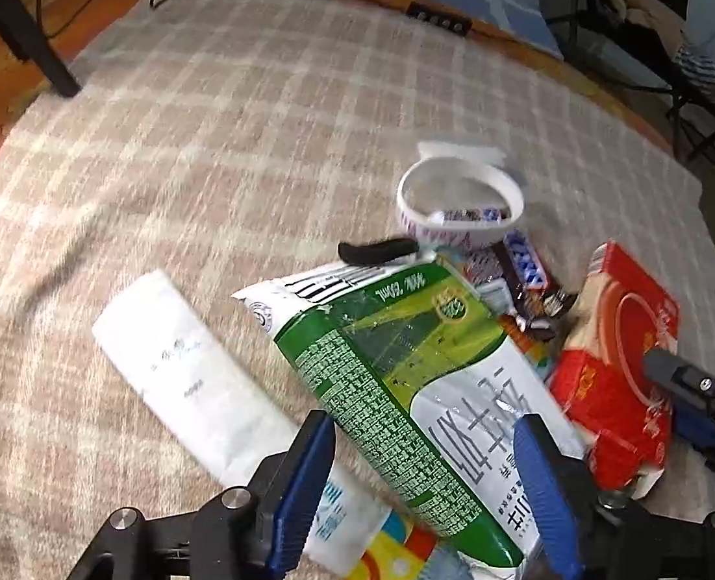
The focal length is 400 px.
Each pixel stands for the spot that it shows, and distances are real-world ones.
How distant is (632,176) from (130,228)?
402mm

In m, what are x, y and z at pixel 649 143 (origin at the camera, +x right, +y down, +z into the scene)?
(0.317, -0.176, 0.339)

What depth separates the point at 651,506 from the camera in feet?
0.526

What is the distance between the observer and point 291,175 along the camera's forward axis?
19.8 cm

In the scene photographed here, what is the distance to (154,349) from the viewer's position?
13.4 cm

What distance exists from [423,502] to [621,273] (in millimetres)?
184

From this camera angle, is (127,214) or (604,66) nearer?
(127,214)

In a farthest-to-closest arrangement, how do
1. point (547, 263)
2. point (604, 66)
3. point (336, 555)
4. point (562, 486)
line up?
point (604, 66), point (547, 263), point (336, 555), point (562, 486)

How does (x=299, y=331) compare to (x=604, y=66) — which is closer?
(x=299, y=331)

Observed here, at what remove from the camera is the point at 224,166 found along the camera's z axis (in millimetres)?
191

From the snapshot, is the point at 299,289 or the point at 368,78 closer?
the point at 299,289

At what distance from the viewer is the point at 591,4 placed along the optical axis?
2.510 ft

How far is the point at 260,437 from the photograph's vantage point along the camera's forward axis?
0.419ft

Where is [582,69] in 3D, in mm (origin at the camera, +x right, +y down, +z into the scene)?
(814, -876, 1189)

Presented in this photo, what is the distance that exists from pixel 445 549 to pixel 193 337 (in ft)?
0.405

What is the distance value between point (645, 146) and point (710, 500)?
36.4cm

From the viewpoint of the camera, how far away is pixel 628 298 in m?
0.197

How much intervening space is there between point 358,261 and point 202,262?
0.226 feet

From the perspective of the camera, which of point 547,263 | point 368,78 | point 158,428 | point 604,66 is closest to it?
point 158,428

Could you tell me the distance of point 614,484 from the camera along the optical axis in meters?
0.145

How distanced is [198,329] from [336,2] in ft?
0.981

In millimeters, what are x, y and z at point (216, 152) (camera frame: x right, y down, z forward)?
(-76, -72, 194)

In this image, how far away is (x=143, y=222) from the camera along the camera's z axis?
16.8cm
